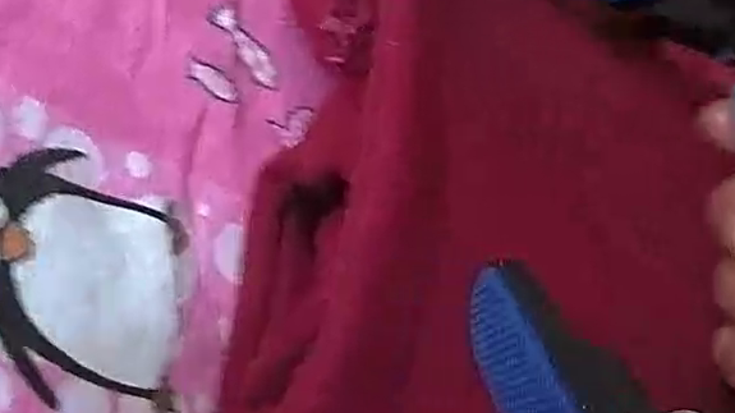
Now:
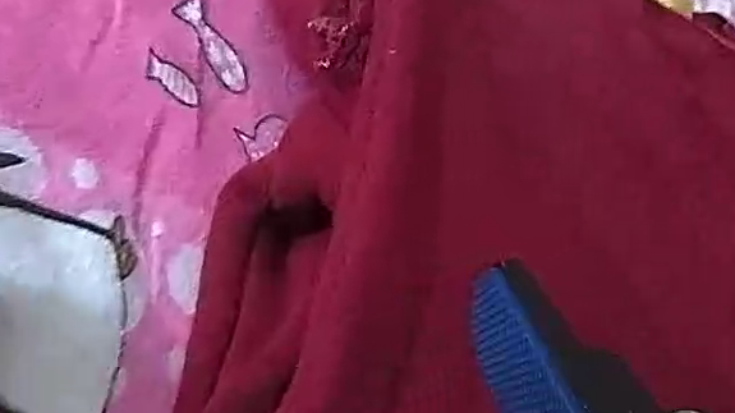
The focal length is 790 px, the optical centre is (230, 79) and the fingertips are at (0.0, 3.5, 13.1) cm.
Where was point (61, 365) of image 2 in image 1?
[126, 330]
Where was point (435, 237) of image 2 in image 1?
[449, 207]
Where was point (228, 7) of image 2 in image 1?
[257, 12]
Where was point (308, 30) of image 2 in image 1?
[321, 30]
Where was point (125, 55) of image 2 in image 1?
[169, 60]
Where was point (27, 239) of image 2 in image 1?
[91, 223]
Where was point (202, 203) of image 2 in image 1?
[241, 188]
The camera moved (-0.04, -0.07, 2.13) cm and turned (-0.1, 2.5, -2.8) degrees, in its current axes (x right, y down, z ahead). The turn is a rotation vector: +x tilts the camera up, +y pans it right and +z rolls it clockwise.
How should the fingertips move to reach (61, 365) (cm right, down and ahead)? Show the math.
Match in image 1: (126, 330)
Lens distortion: too large to triangulate
Depth by eye ≈ 12.5 cm
Right of the camera ≈ -2.8 cm
Down from the camera ≈ 4.8 cm
Offset = (right, down, depth) - fingertips = (-2.8, 4.8, 12.5) - (0.0, 3.5, 13.1) = (-2.8, 1.3, -0.6) cm
Is that point where the fingertips would close? maybe
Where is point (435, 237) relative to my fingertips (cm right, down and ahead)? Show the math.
Match in image 1: (449, 207)
Lens distortion: small
Corrected for the turn = (449, 207) rotated by (0.1, -2.5, 2.8) degrees = (406, 214)
Shift in x = 406 - 435 = -29 px
Pixels from centre = 406 - 230 = 176 px
Depth = (focal length · move right - pixels from centre · move ahead) / shift = (790 · (-0.04) - 176 · 2.13) / (-29) = (-31.6 - 374.88) / (-29) = -406.48 / (-29) = 14.0 cm
Right of the camera ≈ 3.8 cm
Down from the camera ≈ 2.9 cm
Offset = (right, down, depth) - fingertips = (3.8, 2.9, 14.0) - (0.0, 3.5, 13.1) = (3.8, -0.6, 0.9) cm
Is that point where the fingertips would close? maybe
